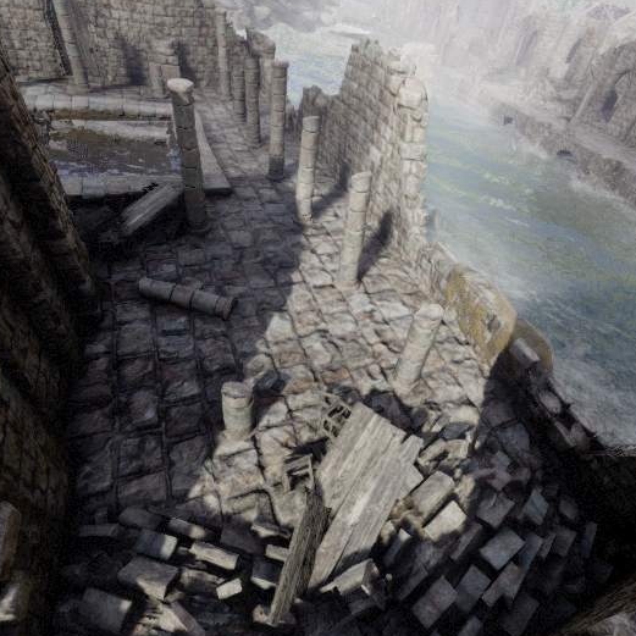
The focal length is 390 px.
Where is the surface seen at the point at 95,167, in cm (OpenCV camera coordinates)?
(-839, -565, 1579)

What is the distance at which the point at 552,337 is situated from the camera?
15639 millimetres

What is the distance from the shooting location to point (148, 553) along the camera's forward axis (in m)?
5.68

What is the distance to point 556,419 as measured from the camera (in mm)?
8074

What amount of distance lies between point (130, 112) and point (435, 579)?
2170 centimetres

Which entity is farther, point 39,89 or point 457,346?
point 39,89

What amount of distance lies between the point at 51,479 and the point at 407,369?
6.49 metres

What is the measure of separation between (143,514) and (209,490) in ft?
3.43

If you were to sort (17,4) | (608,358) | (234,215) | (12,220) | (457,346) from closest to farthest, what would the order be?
1. (12,220)
2. (457,346)
3. (234,215)
4. (608,358)
5. (17,4)

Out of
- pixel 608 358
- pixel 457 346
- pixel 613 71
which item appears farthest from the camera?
pixel 613 71

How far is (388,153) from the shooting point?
12.6 m

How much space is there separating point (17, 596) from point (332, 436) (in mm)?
5041

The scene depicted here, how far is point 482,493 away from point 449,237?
1720 cm

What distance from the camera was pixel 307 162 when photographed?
1233 centimetres

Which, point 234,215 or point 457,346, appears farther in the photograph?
point 234,215

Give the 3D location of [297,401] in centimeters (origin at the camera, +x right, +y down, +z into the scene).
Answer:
(-43, 182, 842)

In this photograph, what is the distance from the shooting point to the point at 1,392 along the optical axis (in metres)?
4.96

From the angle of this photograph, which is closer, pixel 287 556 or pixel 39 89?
pixel 287 556

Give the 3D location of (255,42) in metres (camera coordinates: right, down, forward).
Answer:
(-3.51, -15.91, 23.88)

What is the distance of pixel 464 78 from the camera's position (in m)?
43.3

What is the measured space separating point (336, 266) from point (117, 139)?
491 inches

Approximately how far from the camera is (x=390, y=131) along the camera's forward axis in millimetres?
12387

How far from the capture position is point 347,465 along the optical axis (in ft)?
22.4
